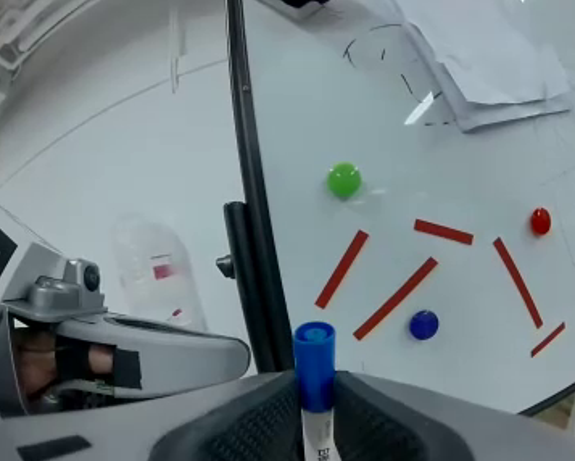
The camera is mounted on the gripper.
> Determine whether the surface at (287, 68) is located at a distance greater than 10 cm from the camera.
yep
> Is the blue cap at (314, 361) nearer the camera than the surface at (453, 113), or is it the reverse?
blue cap at (314, 361)
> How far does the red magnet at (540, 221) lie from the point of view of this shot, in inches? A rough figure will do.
7
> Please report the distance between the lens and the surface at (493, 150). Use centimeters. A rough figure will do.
20
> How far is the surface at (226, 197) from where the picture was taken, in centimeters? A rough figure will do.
118
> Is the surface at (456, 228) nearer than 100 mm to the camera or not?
nope
